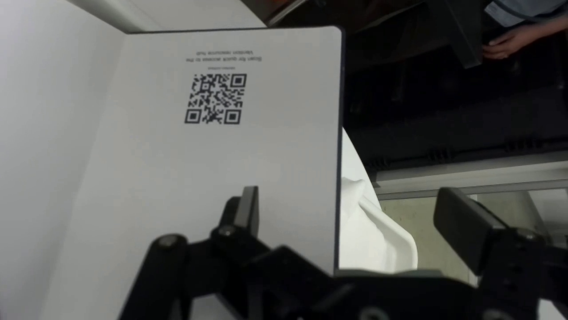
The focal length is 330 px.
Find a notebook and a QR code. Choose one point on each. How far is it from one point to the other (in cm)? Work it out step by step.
Notebook: pixel (222, 122), depth: about 19.8 cm
QR code: pixel (218, 89), depth: about 20.5 cm
Gap across the image: about 2.2 cm
Depth gap = 20.5 - 19.8 = 0.7 cm
Straight-line distance = sqrt(gap across the image^2 + depth gap^2) = sqrt(2.2^2 + 0.7^2) = 2.3 cm
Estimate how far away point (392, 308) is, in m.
0.084
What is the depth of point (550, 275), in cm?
11.2
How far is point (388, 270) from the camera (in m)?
0.414
